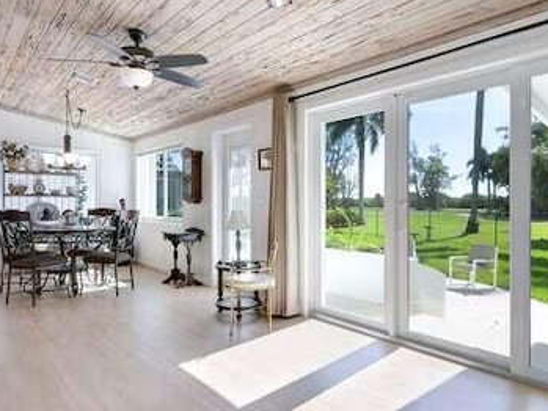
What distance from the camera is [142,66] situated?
3.38 meters

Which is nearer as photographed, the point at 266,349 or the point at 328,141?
the point at 266,349

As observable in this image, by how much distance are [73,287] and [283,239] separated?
2.82 metres

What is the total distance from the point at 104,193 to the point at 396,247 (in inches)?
238

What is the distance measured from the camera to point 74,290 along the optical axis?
5508 millimetres

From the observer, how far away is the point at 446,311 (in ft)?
11.9

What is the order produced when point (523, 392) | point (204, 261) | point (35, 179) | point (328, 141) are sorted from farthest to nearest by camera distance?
1. point (35, 179)
2. point (204, 261)
3. point (328, 141)
4. point (523, 392)

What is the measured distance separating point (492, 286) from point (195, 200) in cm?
415

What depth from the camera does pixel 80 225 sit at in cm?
668

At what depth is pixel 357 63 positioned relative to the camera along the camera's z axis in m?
3.94

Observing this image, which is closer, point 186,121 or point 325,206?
point 325,206

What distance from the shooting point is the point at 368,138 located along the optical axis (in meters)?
4.16

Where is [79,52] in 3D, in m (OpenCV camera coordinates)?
(-1.93, -1.51, 4.43)

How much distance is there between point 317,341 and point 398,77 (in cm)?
230

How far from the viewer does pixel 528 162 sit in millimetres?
3002

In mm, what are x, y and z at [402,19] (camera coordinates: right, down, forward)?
(885, -1283, 3129)

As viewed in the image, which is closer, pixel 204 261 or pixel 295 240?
pixel 295 240

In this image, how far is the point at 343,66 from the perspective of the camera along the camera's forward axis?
4064 mm

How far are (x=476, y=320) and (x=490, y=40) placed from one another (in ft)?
6.64

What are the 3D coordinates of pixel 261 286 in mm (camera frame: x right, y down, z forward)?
(-121, 751, 4177)

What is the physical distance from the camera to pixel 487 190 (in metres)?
3.30

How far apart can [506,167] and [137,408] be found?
9.38ft

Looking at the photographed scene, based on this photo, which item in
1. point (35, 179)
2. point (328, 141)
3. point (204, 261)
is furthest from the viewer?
point (35, 179)
